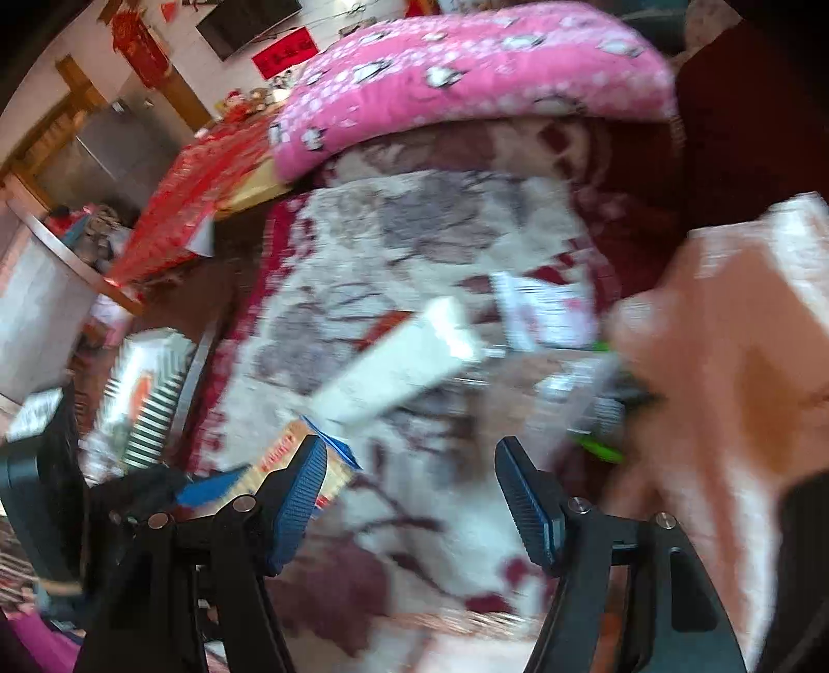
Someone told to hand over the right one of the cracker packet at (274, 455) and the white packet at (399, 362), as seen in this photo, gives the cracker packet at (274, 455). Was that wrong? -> yes
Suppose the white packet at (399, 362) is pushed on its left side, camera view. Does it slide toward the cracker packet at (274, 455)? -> no
